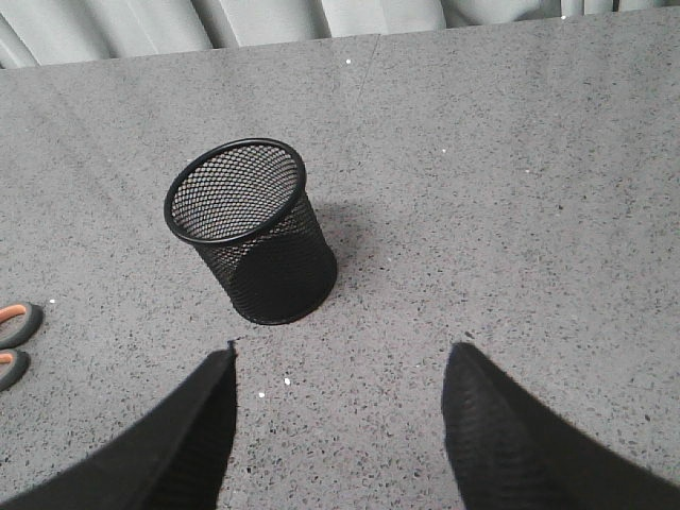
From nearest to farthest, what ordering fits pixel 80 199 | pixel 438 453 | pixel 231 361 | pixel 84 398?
pixel 231 361 < pixel 438 453 < pixel 84 398 < pixel 80 199

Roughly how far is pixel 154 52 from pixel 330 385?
535 mm

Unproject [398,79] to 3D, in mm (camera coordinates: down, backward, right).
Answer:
(-162, -513, 54)

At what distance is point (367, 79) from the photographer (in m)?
0.526

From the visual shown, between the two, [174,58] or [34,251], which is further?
[174,58]

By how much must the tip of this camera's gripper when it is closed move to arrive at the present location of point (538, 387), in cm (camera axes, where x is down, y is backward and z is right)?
(4.8, -17.4, 10.7)

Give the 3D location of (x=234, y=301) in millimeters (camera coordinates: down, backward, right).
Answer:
(39, -356, -75)

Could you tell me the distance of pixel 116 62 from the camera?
0.674m

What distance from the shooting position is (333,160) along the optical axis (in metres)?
0.458

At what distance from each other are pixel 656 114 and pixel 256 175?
0.308 m

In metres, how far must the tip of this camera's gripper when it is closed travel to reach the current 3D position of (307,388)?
0.215

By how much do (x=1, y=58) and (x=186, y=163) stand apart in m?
0.433

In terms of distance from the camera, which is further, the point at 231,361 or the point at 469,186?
the point at 469,186

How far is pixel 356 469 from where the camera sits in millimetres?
286

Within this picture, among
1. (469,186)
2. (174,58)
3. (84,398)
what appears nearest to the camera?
(84,398)

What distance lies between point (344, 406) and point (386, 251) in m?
0.118

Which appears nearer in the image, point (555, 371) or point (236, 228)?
point (555, 371)

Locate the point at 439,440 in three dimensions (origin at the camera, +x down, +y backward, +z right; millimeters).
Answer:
(107, -286, 52)

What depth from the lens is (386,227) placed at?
0.394m

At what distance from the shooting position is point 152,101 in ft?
1.948

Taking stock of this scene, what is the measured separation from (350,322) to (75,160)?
0.378 metres

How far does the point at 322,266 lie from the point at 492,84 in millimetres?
249

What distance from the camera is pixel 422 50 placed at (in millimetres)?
536

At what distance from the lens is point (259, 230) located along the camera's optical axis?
0.936 ft

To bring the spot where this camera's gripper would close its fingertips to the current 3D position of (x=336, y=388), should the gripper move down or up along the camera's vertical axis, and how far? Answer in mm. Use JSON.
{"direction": "down", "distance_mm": 57}

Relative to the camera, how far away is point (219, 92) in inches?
22.53

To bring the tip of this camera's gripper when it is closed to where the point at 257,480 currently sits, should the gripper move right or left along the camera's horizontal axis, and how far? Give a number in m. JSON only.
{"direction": "left", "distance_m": 0.049}
